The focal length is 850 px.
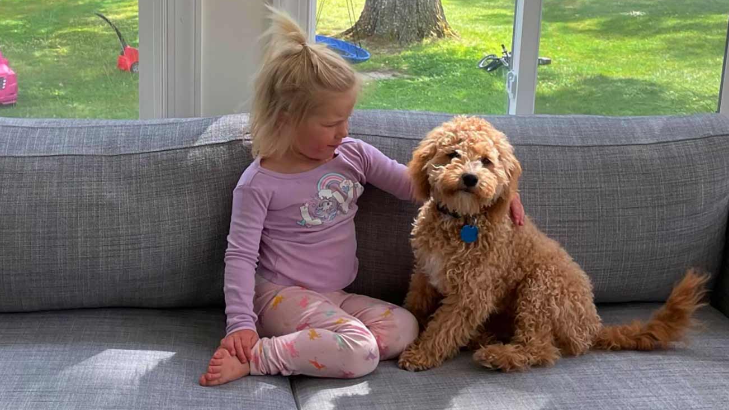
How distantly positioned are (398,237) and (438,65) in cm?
70

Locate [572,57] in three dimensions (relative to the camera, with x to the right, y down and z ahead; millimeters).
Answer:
(623, -442, 2548)

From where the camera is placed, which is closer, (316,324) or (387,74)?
(316,324)

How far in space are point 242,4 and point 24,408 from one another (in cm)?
124

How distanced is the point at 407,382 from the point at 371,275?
382mm

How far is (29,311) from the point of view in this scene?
1911 millimetres

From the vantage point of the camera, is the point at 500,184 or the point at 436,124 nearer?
the point at 500,184

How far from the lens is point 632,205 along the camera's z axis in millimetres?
2070

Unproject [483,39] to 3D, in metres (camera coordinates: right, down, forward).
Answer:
(0.35, -0.49, 2.51)

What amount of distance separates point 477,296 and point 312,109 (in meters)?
0.53

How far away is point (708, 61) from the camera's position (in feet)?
8.54

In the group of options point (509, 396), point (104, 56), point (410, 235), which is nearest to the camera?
point (509, 396)

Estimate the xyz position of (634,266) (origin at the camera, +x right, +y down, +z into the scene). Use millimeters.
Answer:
(661, 150, 2084)

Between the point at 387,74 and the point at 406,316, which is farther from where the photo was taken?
the point at 387,74

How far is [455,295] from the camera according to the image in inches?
71.4

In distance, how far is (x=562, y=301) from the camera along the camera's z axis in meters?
1.82

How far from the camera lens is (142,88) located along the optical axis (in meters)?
2.40

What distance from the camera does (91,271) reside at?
1893 mm

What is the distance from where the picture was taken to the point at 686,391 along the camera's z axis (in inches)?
66.1

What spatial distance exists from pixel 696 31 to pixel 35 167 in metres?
1.91

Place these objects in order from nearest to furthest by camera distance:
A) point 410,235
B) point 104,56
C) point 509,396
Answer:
point 509,396 < point 410,235 < point 104,56

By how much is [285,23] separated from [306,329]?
2.23ft

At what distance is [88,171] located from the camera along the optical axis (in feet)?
6.29
